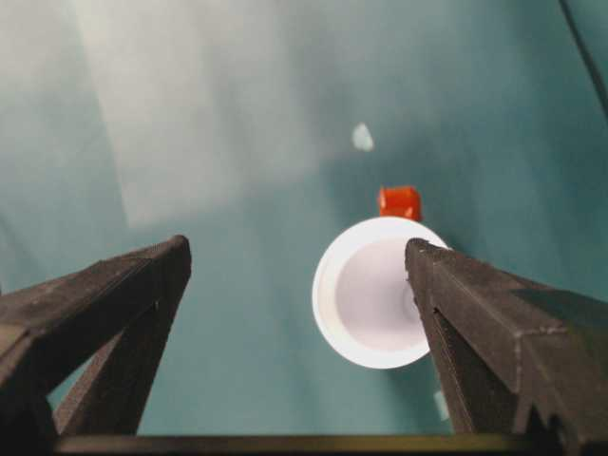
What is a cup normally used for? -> A cup is normally used for holding drinks.
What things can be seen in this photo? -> A white cup, a small orange-red object, a small pale scrap and two dark gripper fingers are in view over a blue-green surface.
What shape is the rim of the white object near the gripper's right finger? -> Round
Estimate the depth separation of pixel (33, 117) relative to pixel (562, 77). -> Roughly 79 millimeters.
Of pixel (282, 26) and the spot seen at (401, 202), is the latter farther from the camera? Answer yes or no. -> No.
